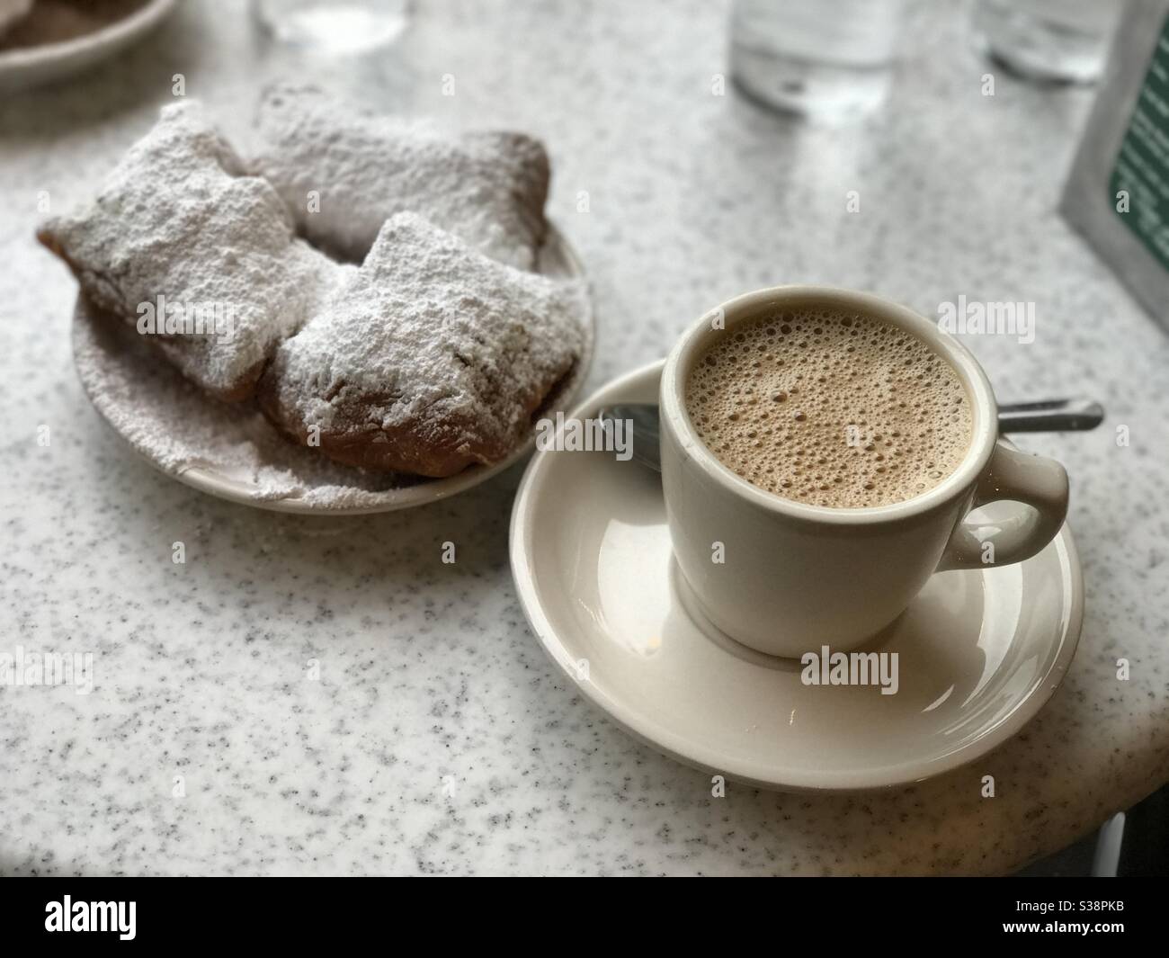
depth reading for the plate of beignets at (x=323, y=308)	0.520 meters
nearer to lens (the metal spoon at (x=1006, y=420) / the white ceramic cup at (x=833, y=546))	the white ceramic cup
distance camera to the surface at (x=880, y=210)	0.655 meters
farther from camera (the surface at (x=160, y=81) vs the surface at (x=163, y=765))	the surface at (x=160, y=81)
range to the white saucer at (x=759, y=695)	0.473 meters
